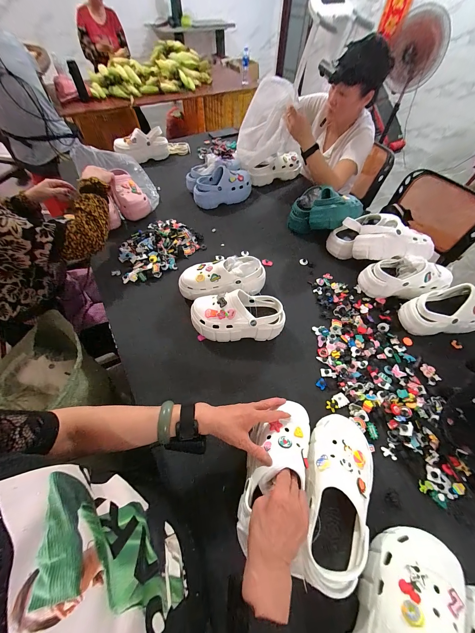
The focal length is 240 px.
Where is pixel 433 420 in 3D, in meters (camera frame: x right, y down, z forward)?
(0.436, 0.232, 0.529)

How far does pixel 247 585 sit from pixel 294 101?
1231 mm

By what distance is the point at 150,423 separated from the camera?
37.9cm

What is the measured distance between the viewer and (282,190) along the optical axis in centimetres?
106.6

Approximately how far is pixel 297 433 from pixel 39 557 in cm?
37.1

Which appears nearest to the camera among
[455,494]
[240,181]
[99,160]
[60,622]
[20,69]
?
[60,622]

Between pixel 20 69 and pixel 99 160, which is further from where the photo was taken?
pixel 20 69

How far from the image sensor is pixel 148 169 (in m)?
1.128

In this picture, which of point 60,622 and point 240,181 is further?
point 240,181

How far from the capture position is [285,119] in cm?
88.5

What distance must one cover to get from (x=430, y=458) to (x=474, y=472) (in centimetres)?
8.7

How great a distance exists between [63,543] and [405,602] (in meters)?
0.452

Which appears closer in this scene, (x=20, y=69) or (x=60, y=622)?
(x=60, y=622)

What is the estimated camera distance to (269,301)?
2.060ft

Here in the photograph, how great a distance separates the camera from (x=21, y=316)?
802mm

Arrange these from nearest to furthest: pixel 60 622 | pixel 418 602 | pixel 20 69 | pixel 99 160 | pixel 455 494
pixel 60 622, pixel 418 602, pixel 455 494, pixel 99 160, pixel 20 69

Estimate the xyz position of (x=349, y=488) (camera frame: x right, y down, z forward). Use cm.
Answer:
(17.8, 27.4, 37.8)

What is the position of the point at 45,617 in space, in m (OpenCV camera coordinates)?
(-0.120, 0.188, 0.149)

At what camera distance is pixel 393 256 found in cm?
69.5

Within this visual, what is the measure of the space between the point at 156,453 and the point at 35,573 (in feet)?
0.973

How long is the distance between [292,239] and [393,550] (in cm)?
81.5

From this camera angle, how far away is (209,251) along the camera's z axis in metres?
0.856

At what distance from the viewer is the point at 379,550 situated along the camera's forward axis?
0.392 m
